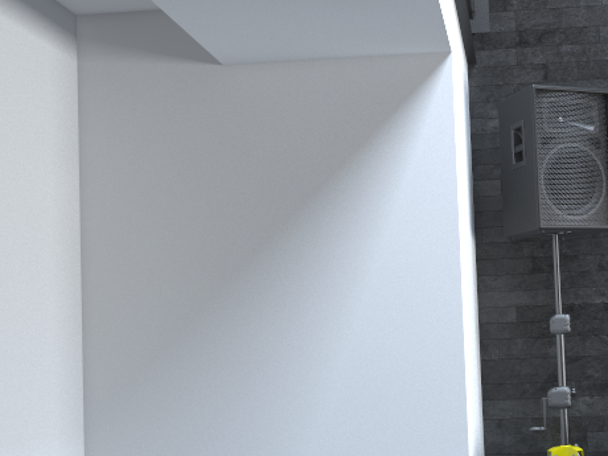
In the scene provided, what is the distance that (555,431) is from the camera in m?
5.94

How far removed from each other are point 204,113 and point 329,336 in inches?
40.4

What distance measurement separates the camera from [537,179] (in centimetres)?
538

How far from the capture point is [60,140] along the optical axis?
4.64 meters

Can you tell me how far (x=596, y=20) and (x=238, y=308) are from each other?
2.70 m

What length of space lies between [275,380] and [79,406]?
0.78 metres

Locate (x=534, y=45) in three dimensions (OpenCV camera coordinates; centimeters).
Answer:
(122, -97, 614)

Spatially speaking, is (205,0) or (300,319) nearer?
(205,0)

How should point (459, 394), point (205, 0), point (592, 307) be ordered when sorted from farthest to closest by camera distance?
point (592, 307)
point (459, 394)
point (205, 0)

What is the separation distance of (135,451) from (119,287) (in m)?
0.65

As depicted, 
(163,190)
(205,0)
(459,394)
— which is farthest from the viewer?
(163,190)

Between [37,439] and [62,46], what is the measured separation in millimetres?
1529

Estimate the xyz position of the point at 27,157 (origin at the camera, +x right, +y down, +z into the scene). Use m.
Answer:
(-0.99, -0.25, 4.33)

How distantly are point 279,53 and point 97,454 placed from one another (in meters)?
1.73

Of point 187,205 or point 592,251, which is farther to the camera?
point 592,251

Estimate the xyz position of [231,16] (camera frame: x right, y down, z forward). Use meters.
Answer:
(-0.24, -0.72, 4.05)

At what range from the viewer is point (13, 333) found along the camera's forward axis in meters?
4.14

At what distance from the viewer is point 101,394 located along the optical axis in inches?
186

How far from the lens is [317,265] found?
461 centimetres

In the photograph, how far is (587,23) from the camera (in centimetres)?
610

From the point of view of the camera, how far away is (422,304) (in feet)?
14.8

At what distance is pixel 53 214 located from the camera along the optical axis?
4.54 metres

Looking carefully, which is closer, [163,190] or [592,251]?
[163,190]
